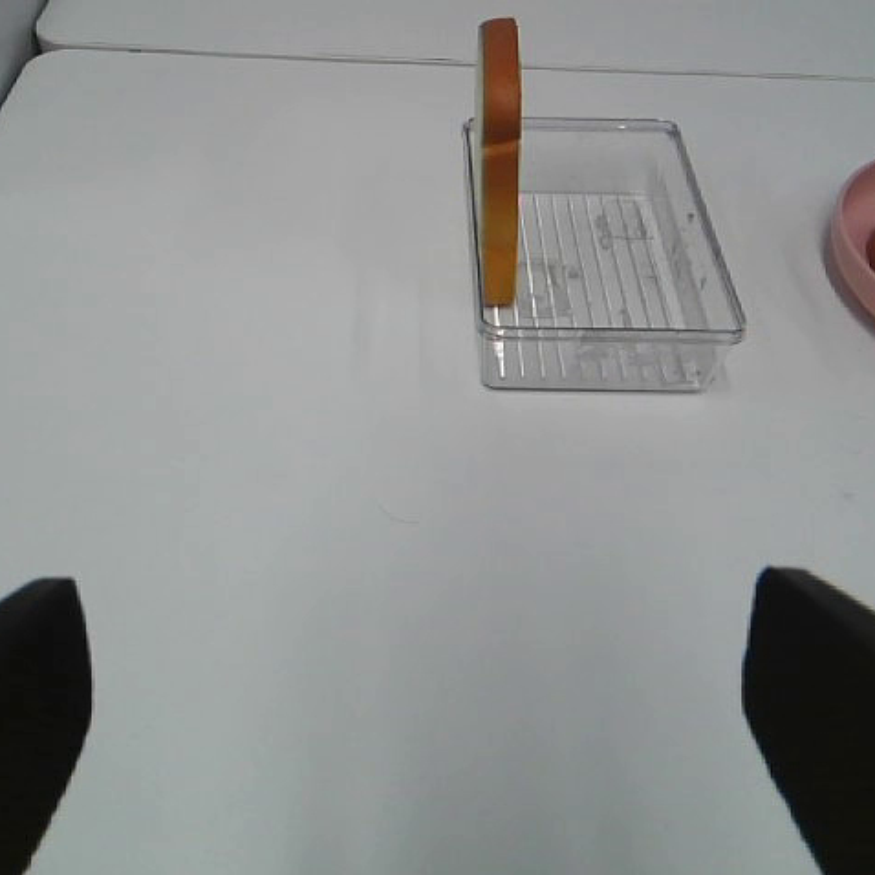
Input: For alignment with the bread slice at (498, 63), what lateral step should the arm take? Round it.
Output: Right 5 cm
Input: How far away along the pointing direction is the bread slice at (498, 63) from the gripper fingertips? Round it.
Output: 38 cm
